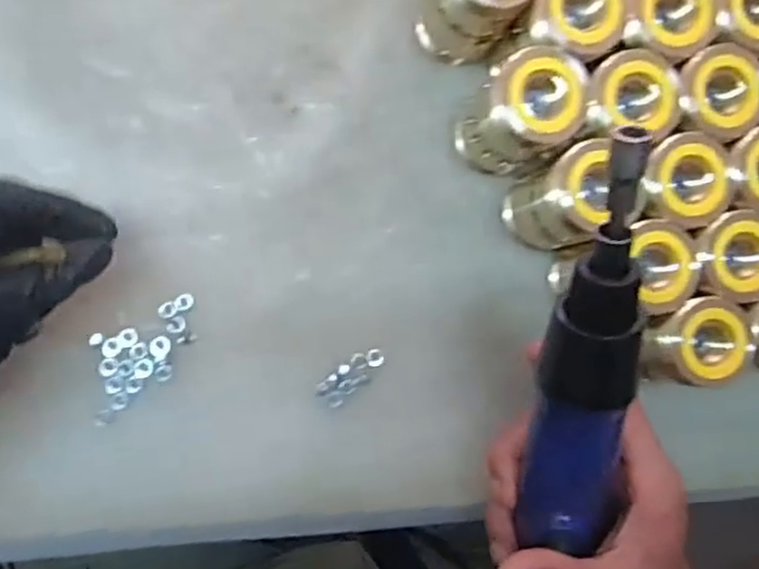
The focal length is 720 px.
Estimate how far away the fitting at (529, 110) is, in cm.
33.6
